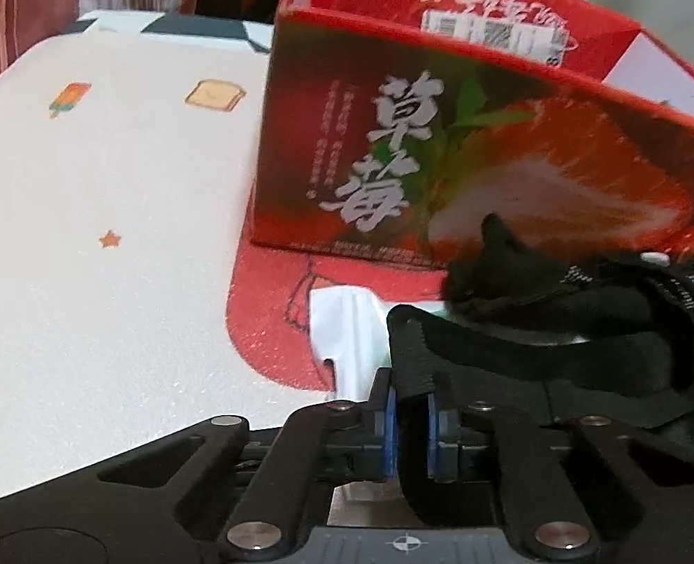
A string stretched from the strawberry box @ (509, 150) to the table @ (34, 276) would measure 0.23 metres.
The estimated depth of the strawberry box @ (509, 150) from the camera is 0.22 metres.
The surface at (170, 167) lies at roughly 0.30 metres from the camera.
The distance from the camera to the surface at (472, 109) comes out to 0.21 metres.
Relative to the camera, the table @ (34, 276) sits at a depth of 0.22 metres.
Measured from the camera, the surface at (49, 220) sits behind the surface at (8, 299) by 0.04 metres.
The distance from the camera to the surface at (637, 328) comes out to 0.23 metres.
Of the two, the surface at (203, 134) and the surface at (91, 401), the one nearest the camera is the surface at (91, 401).
